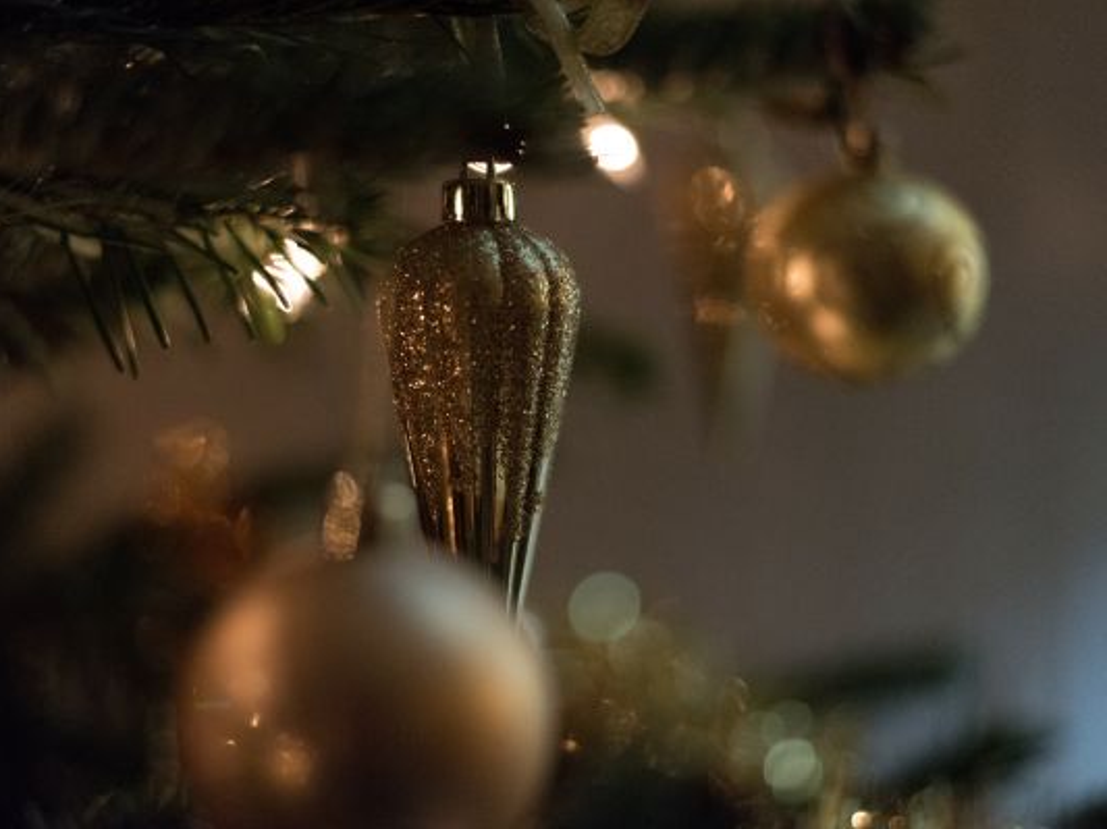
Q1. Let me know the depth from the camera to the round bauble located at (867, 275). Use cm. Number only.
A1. 61.6

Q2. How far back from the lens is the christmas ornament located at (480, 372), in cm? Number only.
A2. 44.2

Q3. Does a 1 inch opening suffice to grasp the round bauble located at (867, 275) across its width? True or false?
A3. false

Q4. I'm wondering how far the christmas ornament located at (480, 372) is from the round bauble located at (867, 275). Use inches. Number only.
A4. 8.1

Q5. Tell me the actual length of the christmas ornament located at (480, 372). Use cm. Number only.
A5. 8.5

